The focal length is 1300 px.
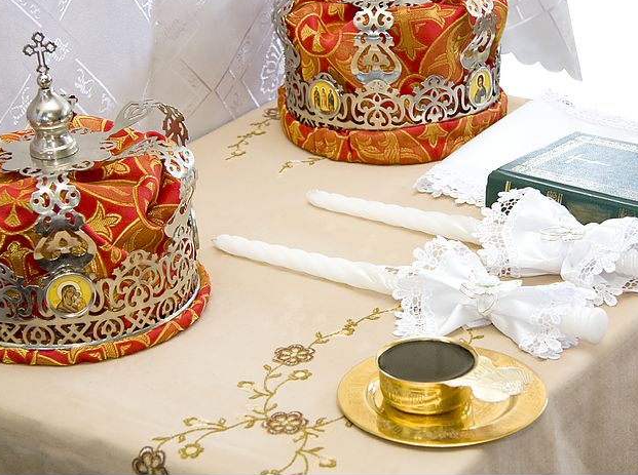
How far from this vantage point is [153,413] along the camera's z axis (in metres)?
1.20

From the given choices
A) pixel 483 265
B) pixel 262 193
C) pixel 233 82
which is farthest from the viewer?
pixel 233 82

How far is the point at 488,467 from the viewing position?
3.67 ft

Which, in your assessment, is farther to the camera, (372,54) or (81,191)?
(372,54)

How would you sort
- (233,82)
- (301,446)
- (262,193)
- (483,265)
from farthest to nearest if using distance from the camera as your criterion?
(233,82), (262,193), (483,265), (301,446)

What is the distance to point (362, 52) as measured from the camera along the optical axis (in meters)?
1.70

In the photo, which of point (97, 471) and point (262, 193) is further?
point (262, 193)

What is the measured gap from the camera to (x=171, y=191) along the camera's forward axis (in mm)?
1306

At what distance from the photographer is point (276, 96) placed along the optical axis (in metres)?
2.08

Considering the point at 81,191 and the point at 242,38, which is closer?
the point at 81,191

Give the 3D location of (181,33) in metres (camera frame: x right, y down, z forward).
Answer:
(-0.20, -0.29, 1.86)

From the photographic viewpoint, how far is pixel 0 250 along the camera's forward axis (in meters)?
1.25

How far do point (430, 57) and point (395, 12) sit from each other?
77mm

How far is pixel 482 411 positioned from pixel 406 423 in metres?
0.07

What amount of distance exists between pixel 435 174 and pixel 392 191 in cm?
6

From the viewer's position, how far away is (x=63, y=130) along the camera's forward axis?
1.32 meters

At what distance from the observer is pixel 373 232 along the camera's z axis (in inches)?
61.5

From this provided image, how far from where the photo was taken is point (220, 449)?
3.71 feet

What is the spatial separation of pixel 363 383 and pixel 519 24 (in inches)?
46.6

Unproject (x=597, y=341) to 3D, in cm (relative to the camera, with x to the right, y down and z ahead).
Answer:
(27, 10, 125)

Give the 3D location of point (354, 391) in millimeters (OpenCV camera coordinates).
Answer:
(33, 142, 1200)

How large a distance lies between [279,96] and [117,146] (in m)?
0.56

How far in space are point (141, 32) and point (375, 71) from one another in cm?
33
